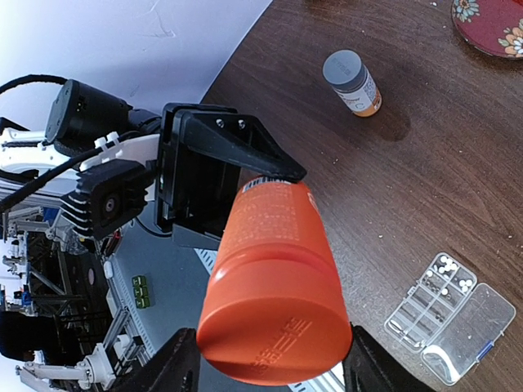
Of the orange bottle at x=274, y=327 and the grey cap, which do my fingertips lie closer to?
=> the orange bottle
